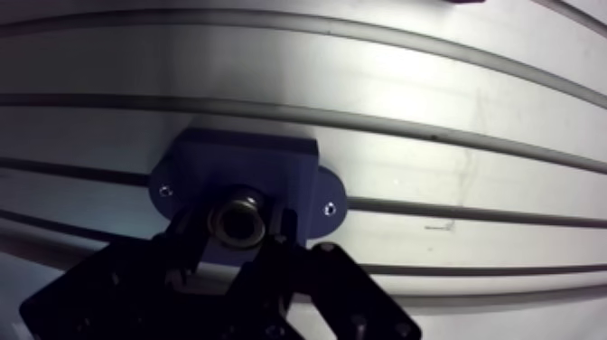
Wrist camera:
The depth of pixel (591, 260) is 23.6 cm.
The real-world distance between the rounded ear seen at (332, 201) and the small fastener seen at (164, 190) is approximately 10.0 cm.
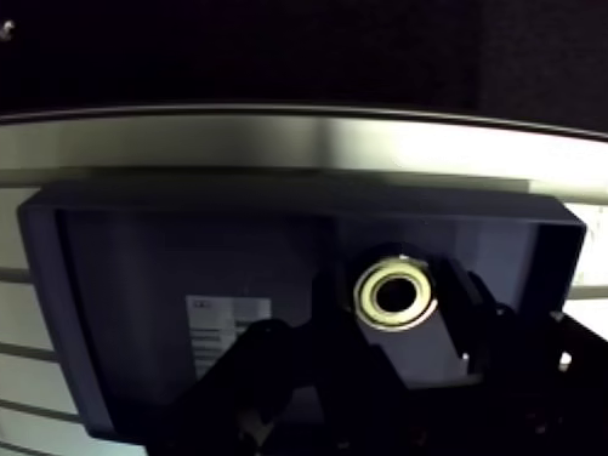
The depth of the dark tray seen at (288, 201) is 15.5 cm.
The real-world distance between the bearing seen at (397, 294) and the dark tray seen at (288, 201) is approximately 5.8 cm.
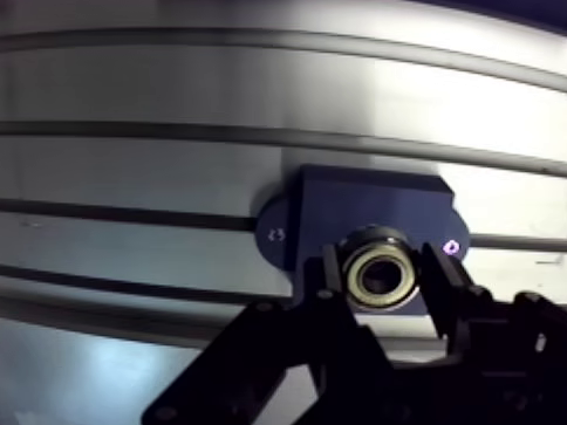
The depth of the bearing seen at (380, 279) is 17.8 cm.
The real-world distance between pixel (178, 321) and pixel (274, 151) is approximately 12.7 cm.
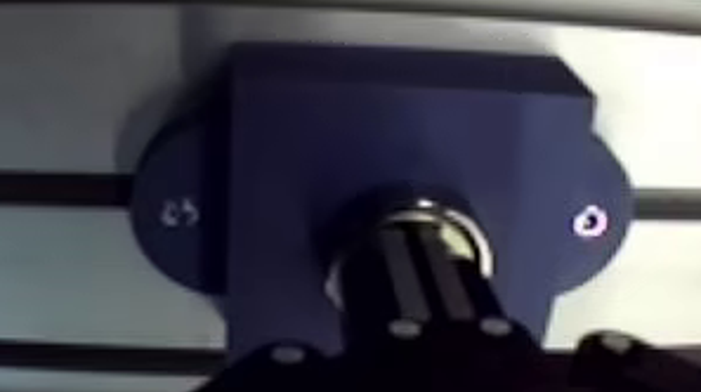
The depth of pixel (171, 192) is 19.9 cm.
The real-world distance between the housing seen at (397, 116) and pixel (171, 192) is approximately 5.4 cm.
